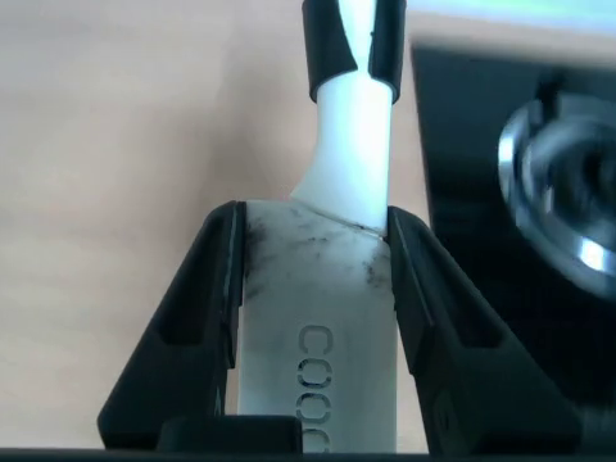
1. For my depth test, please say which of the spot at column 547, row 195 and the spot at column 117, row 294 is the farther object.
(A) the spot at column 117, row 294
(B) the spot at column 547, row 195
B
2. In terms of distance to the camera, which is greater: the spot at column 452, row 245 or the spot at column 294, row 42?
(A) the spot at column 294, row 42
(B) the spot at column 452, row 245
A
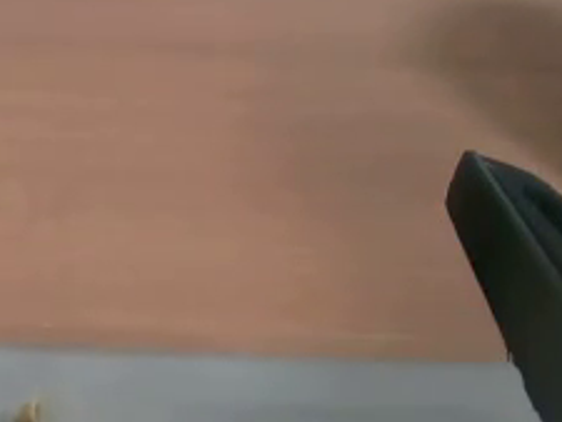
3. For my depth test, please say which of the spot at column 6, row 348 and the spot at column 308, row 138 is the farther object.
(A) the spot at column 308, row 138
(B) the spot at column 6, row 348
A
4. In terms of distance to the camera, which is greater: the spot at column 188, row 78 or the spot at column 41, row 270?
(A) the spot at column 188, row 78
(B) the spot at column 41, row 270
A
